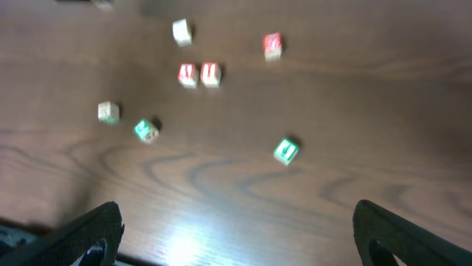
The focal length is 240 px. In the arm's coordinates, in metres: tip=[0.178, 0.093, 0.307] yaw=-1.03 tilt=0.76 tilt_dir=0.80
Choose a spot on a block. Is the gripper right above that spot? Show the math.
Block: pixel (285, 151)
Going straight down, the gripper lands at: (280, 208)
Error right in the image ≈ 0.015 m
Error up in the image ≈ 0.089 m
Image right, in the arm's axes = (cos(yaw), sin(yaw)) = (cos(-1.03), sin(-1.03)) = (0.515, -0.857)
Image up, in the arm's axes = (-sin(yaw), cos(yaw)) = (0.857, 0.515)
Move = error right * image right + error up * image up = 0.015 * (0.515, -0.857) + 0.089 * (0.857, 0.515) = (0.084, 0.033) m
New position = tip + move = (0.178, 0.093) + (0.084, 0.033) = (0.262, 0.126) m
Length of the move = sqrt(0.084^2 + 0.033^2) = 0.090 m
Lined up (within 0.02 m)? 0.090 >= 0.02, so no
